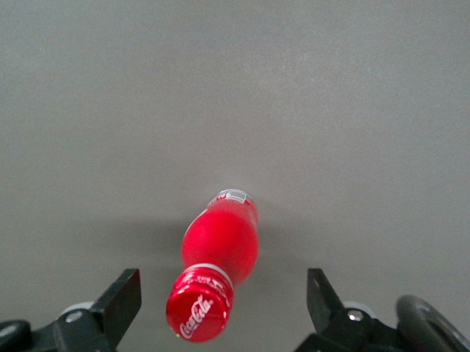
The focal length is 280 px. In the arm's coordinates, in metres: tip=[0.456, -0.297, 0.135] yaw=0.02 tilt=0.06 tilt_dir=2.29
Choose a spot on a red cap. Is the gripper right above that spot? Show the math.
Red cap: at (200, 303)
Going straight down, the gripper lands at: (220, 273)
Gap right in the picture ~ -0.002 m
Gap up in the picture ~ 0.010 m (measured parallel to the ground, though from here the point appears below the landing spot)
Picture right, in the arm's axes = (cos(yaw), sin(yaw)) = (cos(0.02), sin(0.02)) = (1.000, 0.020)
Picture up, in the arm's axes = (-sin(yaw), cos(yaw)) = (-0.020, 1.000)
Move = gap right * picture right + gap up * picture up = -0.002 * (1.000, 0.020) + 0.010 * (-0.020, 1.000) = (-0.002, 0.010) m
Goal = tip + move = (0.456, -0.297) + (-0.002, 0.010) = (0.454, -0.287) m
Length of the move = sqrt((-0.002)**2 + 0.010**2) = 0.010 m
Lined up (within 0.02 m)? 0.010 < 0.02, so yes
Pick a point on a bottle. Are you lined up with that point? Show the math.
Bottle: at (219, 248)
Going straight down, the gripper lands at: (220, 273)
Gap right in the picture ~ 0.001 m
Gap up in the picture ~ 0.018 m
Picture right, in the arm's axes = (cos(yaw), sin(yaw)) = (cos(0.02), sin(0.02)) = (1.000, 0.020)
Picture up, in the arm's axes = (-sin(yaw), cos(yaw)) = (-0.020, 1.000)
Move = gap right * picture right + gap up * picture up = 0.001 * (1.000, 0.020) + 0.018 * (-0.020, 1.000) = (0.001, 0.018) m
Goal = tip + move = (0.456, -0.297) + (0.001, 0.018) = (0.457, -0.279) m
Length of the move = sqrt(0.001**2 + 0.018**2) = 0.018 m
Lined up (within 0.02 m)? 0.018 < 0.02, so yes
